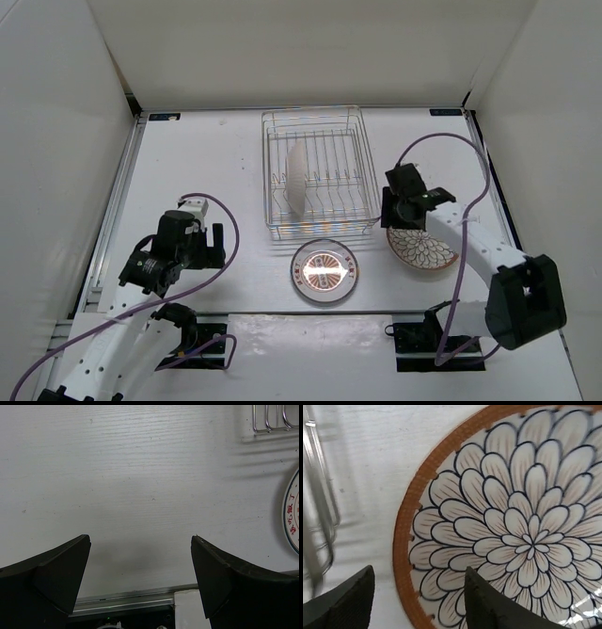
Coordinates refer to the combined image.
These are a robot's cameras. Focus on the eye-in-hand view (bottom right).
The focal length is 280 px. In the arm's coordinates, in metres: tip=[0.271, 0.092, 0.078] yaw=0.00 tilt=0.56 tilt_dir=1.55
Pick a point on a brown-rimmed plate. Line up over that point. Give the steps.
Brown-rimmed plate: pixel (528, 541)
Going straight down, the gripper lands at: (420, 541)
Error right in the picture ≈ 0.082 m
Error up in the picture ≈ -0.005 m
Picture right, in the arm's axes = (cos(yaw), sin(yaw)) = (cos(0.00), sin(0.00)) = (1.000, 0.000)
Picture up, in the arm's axes = (-sin(yaw), cos(yaw)) = (0.000, 1.000)
Move = error right × picture right + error up × picture up = 0.082 × (1.000, 0.000) + (-0.005) × (0.000, 1.000) = (0.082, -0.005) m
Goal = tip + move = (0.271, 0.092) + (0.082, -0.005) = (0.353, 0.087) m
Length of the move = √(0.082² + (-0.005)²) = 0.082 m
Lined up already (within 0.02 m)? 0.082 ≥ 0.02, so no
